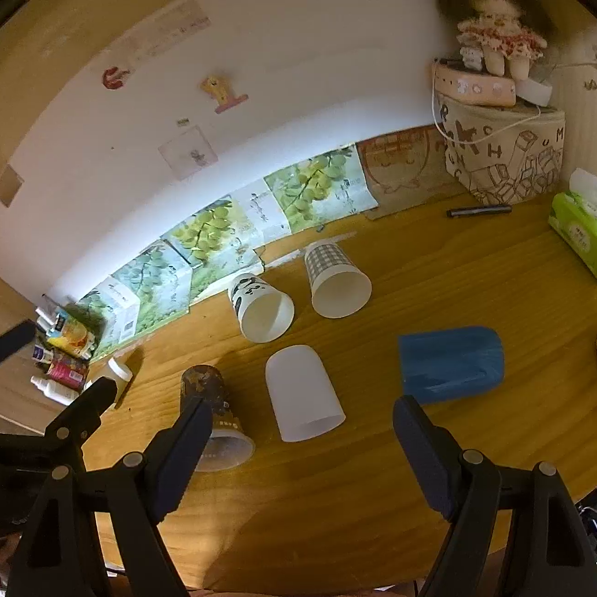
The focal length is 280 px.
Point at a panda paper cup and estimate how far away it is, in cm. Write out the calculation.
Position in the image: (265, 312)
Endpoints: (235, 314), (288, 296)
Apparent size = sqrt((288 - 235)^2 + (314 - 296)^2) = 56 px
True size: about 6.9 cm
Distance from the camera = focal length * true size / apparent size = 280 * 6.9 / 56 = 34.5 cm
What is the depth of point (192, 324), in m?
0.454
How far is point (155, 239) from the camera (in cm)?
45.4
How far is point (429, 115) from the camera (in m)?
0.340
